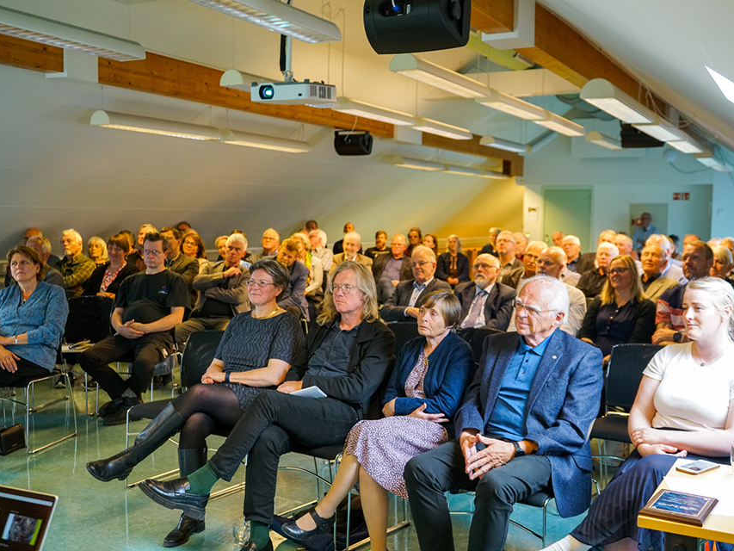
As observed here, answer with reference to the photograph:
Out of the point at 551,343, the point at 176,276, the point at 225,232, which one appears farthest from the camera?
the point at 225,232

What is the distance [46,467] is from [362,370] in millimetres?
2161

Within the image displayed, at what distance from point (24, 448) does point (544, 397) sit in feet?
11.3

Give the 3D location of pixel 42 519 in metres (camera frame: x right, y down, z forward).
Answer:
(-0.67, 0.50, 1.54)

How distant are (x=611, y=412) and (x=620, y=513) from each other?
1550 mm

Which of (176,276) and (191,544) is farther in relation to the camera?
(176,276)

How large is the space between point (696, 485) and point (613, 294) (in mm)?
2772

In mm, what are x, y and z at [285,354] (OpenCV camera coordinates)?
(-418, 403, 3790)

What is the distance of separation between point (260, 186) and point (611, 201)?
26.4ft

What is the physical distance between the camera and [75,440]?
4.90m

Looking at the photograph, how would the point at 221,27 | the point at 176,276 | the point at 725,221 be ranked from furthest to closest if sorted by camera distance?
the point at 725,221 → the point at 221,27 → the point at 176,276

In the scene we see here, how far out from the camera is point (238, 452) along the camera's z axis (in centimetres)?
325

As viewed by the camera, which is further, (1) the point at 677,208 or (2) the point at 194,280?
(1) the point at 677,208

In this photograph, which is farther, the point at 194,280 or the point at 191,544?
the point at 194,280

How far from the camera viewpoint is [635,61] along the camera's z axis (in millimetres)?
4964

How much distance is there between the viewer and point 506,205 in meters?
17.5

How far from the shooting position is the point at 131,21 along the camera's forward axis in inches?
252

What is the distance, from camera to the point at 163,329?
5391 millimetres

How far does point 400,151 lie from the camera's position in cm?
1285

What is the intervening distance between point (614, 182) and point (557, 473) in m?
13.4

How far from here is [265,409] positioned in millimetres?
3294

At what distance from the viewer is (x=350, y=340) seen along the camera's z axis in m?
3.67

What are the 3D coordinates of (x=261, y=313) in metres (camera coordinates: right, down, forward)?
(-0.56, 0.20, 3.94)
